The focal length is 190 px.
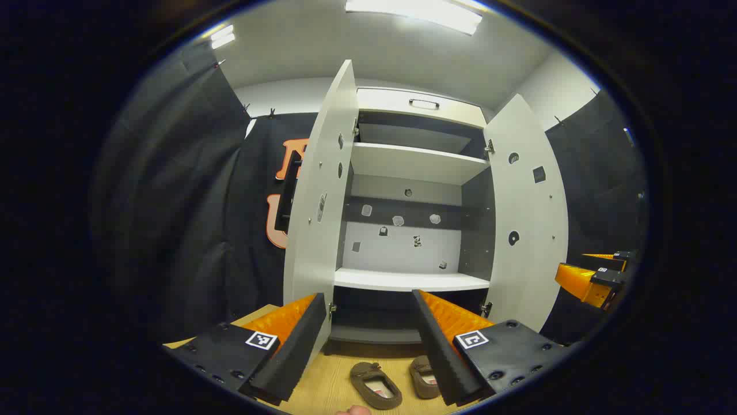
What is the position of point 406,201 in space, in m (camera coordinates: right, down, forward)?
(0.186, -0.053, 0.867)

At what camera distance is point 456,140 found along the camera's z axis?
0.72 meters

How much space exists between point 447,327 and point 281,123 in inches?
57.96

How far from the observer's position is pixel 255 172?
3.308ft

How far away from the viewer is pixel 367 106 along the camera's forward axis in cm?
59.3

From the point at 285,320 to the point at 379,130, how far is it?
83.3 cm

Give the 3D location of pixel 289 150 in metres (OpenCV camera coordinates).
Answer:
(-0.502, -0.441, 1.055)

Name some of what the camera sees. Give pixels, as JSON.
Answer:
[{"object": "shoe cabinet", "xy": [403, 279]}]

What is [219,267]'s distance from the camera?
2.439ft

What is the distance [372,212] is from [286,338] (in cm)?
78.8

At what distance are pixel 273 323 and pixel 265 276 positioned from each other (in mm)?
1079

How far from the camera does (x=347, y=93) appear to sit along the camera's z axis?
1.468ft

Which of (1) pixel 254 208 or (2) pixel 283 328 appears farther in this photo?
(1) pixel 254 208

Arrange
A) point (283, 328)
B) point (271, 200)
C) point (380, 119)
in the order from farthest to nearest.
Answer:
1. point (271, 200)
2. point (380, 119)
3. point (283, 328)

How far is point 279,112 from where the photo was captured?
113.3 centimetres

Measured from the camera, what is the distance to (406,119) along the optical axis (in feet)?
2.13

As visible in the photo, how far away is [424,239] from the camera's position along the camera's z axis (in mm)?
849

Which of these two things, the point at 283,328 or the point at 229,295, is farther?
the point at 229,295
